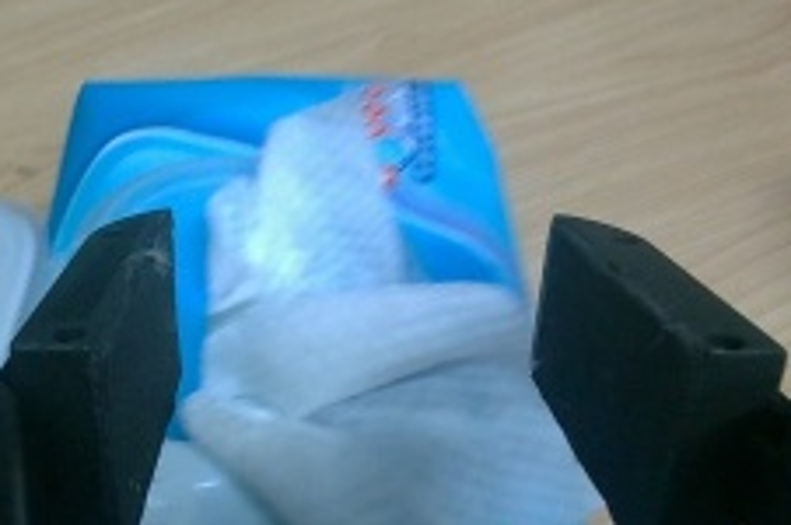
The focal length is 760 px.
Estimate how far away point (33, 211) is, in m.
0.280
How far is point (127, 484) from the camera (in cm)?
7.8
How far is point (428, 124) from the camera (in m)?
0.202
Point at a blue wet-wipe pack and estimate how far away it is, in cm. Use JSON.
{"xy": [162, 134], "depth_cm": 19.3}
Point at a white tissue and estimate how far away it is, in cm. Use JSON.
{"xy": [365, 411], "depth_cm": 14.2}
